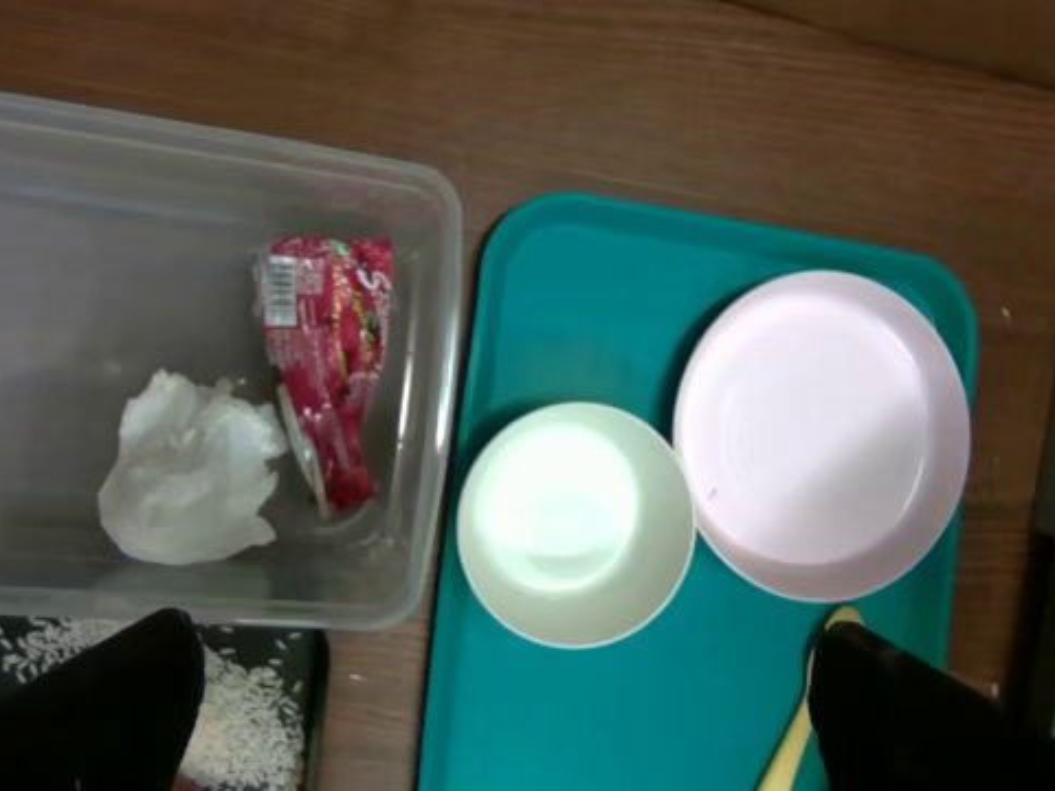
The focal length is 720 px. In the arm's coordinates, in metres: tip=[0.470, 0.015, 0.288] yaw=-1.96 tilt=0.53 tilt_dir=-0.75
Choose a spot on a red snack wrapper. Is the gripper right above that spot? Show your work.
Red snack wrapper: pixel (319, 275)
Spot straight below the gripper: (398, 478)
Offset right in the picture ≈ -0.040 m
Offset up in the picture ≈ 0.101 m
Picture right, in the arm's axes = (cos(yaw), sin(yaw)) = (cos(-1.96), sin(-1.96)) = (-0.379, -0.925)
Picture up, in the arm's axes = (-sin(yaw), cos(yaw)) = (0.925, -0.379)
Move = offset right × picture right + offset up × picture up = -0.040 × (-0.379, -0.925) + 0.101 × (0.925, -0.379) = (0.109, -0.001) m
New position = tip + move = (0.470, 0.015) + (0.109, -0.001) = (0.579, 0.014) m
Length of the move = √(0.109² + (-0.001)²) = 0.109 m
Lined up (within 0.02 m)? 0.109 ≥ 0.02, so no
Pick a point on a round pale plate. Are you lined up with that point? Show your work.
Round pale plate: pixel (823, 425)
Spot straight below the gripper: (398, 478)
Offset right in the picture ≈ 0.251 m
Offset up in the picture ≈ 0.029 m
Picture right, in the arm's axes = (cos(yaw), sin(yaw)) = (cos(-1.96), sin(-1.96)) = (-0.379, -0.925)
Picture up, in the arm's axes = (-sin(yaw), cos(yaw)) = (0.925, -0.379)
Move = offset right × picture right + offset up × picture up = 0.251 × (-0.379, -0.925) + 0.029 × (0.925, -0.379) = (-0.068, -0.243) m
New position = tip + move = (0.470, 0.015) + (-0.068, -0.243) = (0.402, -0.228) m
Length of the move = √((-0.068)² + (-0.243)²) = 0.252 m
Lined up (within 0.02 m)? 0.252 ≥ 0.02, so no
